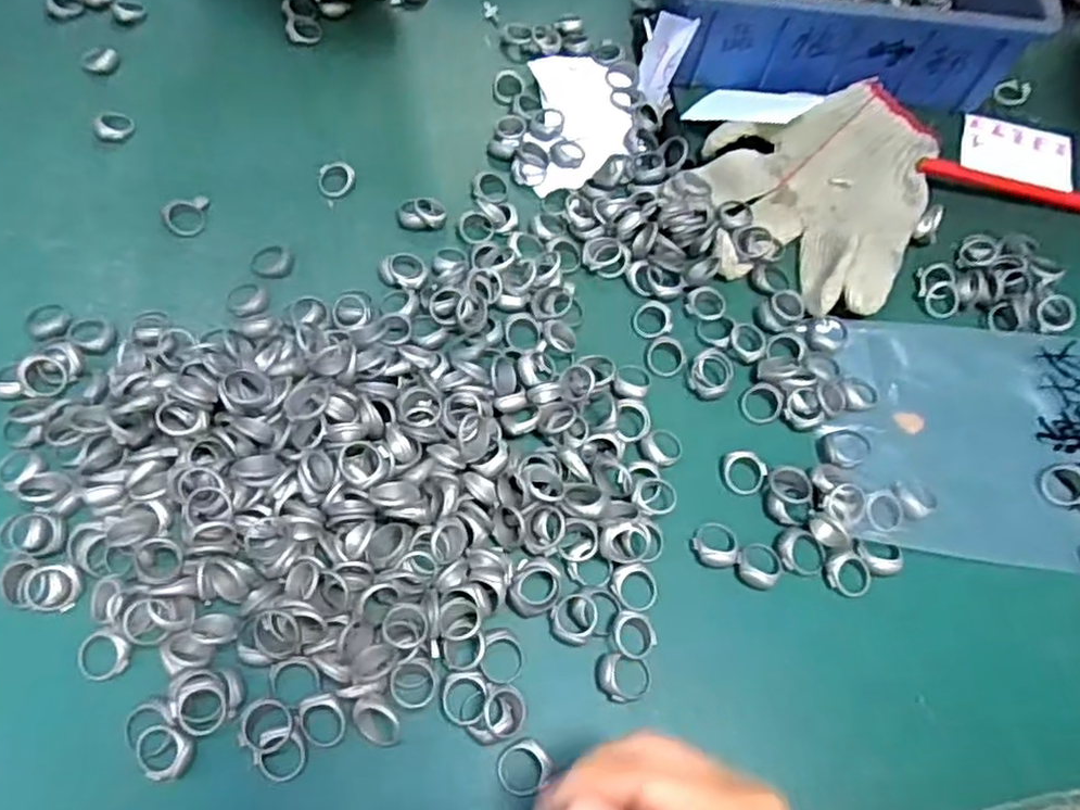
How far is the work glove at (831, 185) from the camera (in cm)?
48.3
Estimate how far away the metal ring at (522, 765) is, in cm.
32.9
